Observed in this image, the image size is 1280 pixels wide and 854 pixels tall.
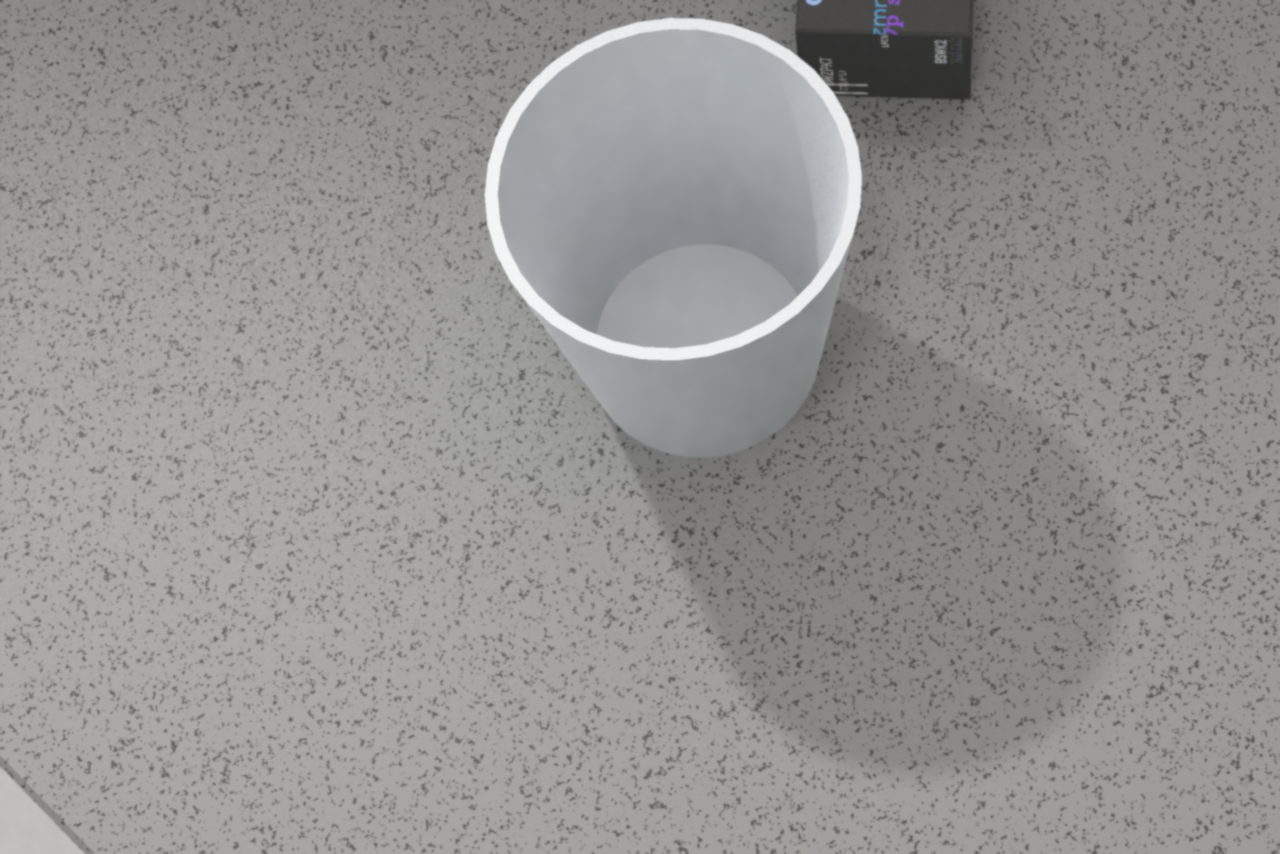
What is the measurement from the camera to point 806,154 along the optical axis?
793 mm

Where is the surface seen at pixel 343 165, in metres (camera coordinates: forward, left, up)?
(0.885, 0.083, 0.073)

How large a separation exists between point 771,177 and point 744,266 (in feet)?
0.146

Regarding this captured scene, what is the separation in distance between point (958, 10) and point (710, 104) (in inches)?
3.26

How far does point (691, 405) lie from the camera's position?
787 millimetres

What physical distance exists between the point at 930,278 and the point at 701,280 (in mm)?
62

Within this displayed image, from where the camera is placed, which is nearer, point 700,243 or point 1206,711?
point 1206,711

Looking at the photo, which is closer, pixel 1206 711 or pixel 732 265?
pixel 1206 711

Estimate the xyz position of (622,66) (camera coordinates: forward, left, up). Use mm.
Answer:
(785, 4, 90)

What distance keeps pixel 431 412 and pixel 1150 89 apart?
0.712 ft

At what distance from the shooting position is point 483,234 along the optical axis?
873 millimetres

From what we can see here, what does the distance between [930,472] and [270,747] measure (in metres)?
0.188

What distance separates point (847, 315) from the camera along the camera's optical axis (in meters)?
0.854

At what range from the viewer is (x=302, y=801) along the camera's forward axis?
0.819 m

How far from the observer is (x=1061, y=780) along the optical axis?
80.3 centimetres

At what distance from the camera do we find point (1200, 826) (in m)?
0.795

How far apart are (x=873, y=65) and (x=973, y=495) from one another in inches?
4.79

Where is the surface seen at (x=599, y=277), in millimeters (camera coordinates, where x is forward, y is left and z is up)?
(848, 11, 40)

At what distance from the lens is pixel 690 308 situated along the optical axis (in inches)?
33.65

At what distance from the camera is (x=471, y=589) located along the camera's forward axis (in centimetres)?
83.6
